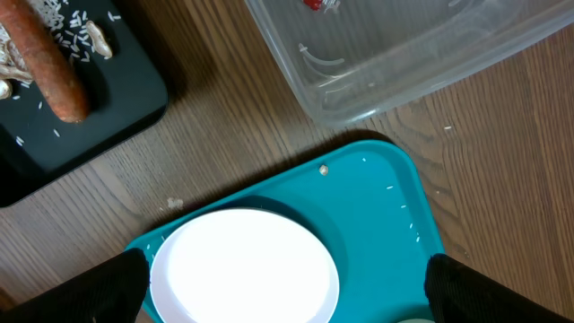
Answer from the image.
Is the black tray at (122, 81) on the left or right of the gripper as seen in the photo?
left
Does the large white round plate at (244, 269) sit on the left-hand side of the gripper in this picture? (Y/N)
Y
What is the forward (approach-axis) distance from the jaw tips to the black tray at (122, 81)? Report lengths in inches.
approx. 6.8 inches
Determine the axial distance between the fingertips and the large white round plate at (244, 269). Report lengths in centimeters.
approx. 14.9 centimeters
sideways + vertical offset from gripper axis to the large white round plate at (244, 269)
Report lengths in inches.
1.8 inches left, 6.2 inches down
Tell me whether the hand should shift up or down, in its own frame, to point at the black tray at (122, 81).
up
